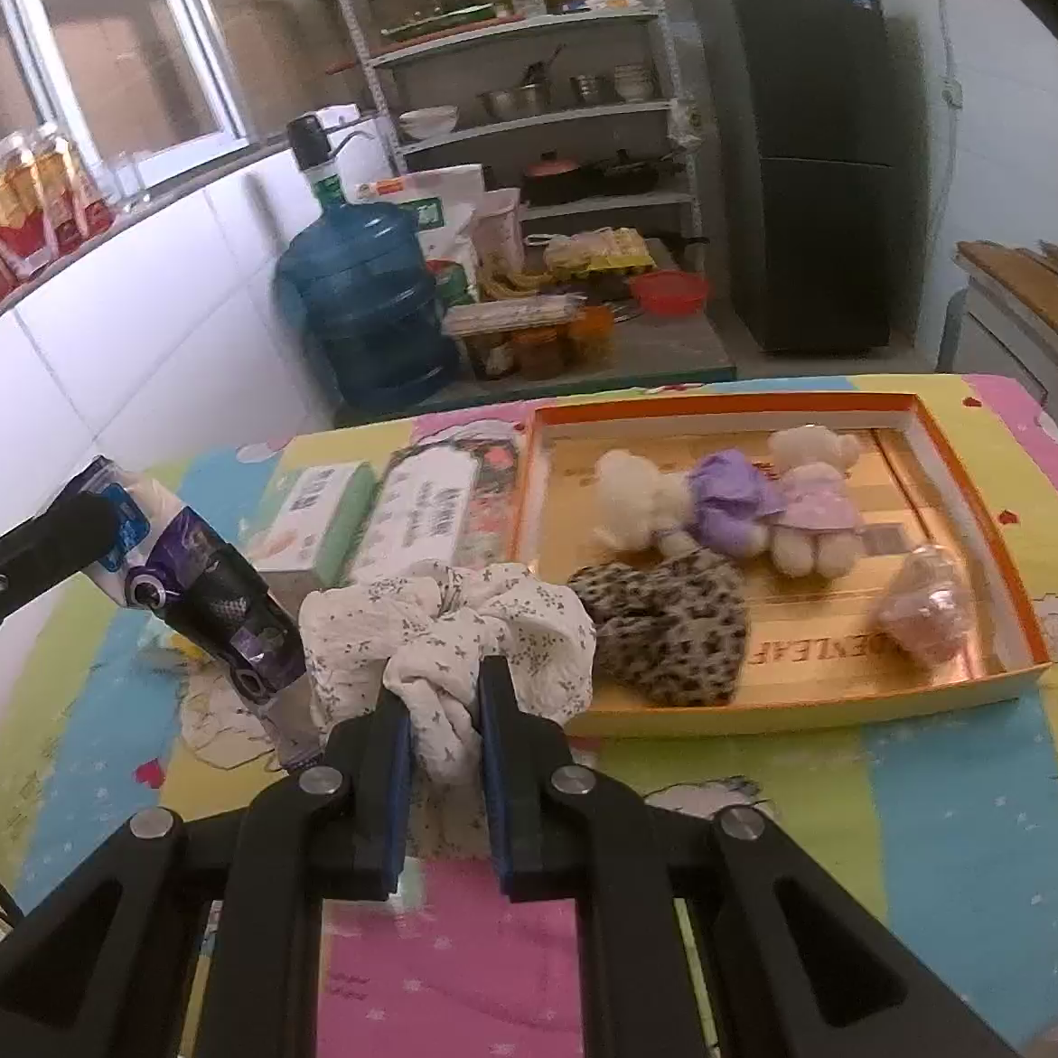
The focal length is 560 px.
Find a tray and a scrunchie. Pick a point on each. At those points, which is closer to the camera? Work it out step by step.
Tray: pixel (800, 712), depth ~ 19.3 cm
Scrunchie: pixel (446, 636), depth ~ 12.4 cm
Depths: 12.4 < 19.3
Closer: scrunchie
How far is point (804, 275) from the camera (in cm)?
146.9
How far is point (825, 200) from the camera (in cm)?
126.4
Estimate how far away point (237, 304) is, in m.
0.827
